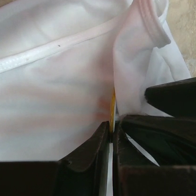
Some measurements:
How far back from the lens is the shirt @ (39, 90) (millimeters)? 144
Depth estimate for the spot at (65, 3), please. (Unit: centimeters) 14.5
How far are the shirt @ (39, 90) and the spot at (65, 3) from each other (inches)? 2.8
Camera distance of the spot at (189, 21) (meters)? 0.172
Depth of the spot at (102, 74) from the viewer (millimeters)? 153
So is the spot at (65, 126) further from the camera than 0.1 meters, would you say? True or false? True.
